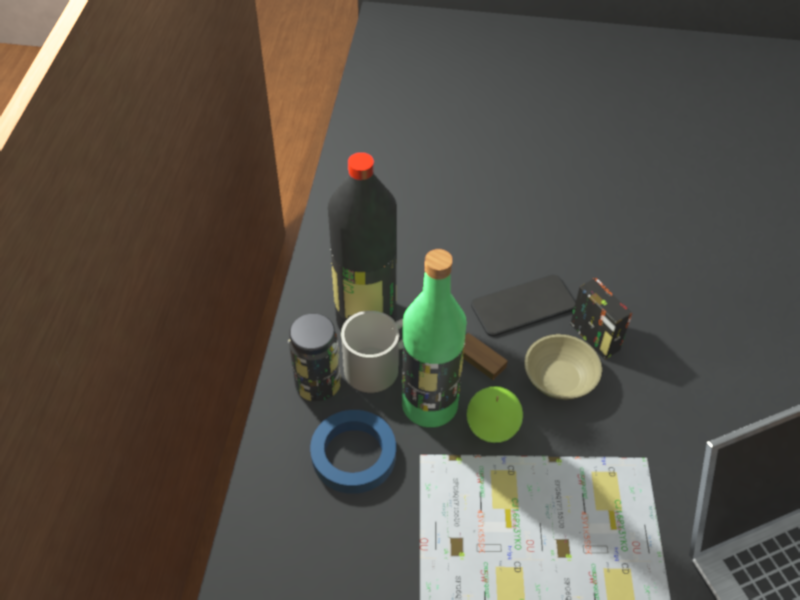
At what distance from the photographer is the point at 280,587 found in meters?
1.137

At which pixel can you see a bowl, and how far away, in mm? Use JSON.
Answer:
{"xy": [563, 366], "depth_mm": 1332}

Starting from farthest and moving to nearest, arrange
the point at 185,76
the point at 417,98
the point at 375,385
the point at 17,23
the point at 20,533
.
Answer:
1. the point at 17,23
2. the point at 417,98
3. the point at 185,76
4. the point at 375,385
5. the point at 20,533

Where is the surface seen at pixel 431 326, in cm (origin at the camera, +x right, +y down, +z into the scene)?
(3.7, 3.1, 111.5)

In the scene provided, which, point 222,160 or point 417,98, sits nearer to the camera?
point 417,98

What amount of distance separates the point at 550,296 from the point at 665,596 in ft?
1.504

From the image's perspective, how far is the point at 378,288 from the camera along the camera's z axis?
4.171 ft

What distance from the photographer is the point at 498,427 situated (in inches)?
47.83

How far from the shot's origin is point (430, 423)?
126.7cm

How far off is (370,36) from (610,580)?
1.104 m

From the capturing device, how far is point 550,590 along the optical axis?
3.730 ft

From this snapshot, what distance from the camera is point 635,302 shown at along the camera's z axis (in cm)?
140.8

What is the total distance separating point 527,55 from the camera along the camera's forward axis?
1765 millimetres

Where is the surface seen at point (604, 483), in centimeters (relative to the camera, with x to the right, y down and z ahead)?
(26.3, 23.6, 122.5)

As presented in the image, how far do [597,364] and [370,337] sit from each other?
315mm

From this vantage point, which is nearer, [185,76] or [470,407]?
[470,407]

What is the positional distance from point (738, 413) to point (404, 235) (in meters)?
0.555

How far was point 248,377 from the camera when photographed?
2.206m
